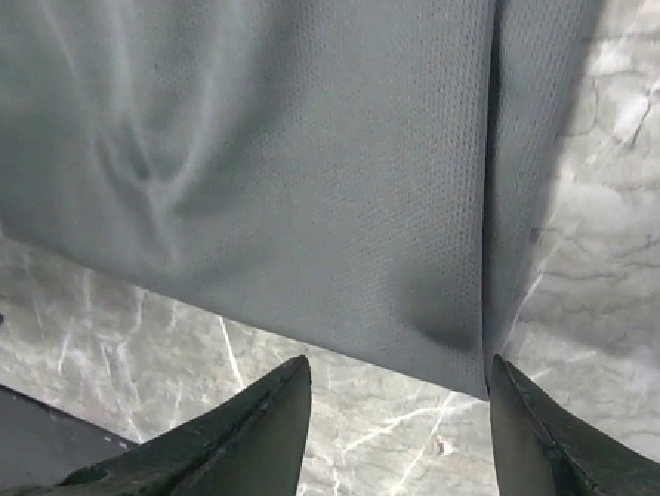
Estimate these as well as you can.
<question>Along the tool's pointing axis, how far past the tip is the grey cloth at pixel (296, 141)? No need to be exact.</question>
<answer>The forward offset of the grey cloth at pixel (296, 141) from the gripper's fingertips along the gripper's axis is 2in.</answer>
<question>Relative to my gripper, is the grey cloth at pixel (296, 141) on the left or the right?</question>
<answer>To center on the grey cloth at pixel (296, 141), the arm must translate left.</answer>
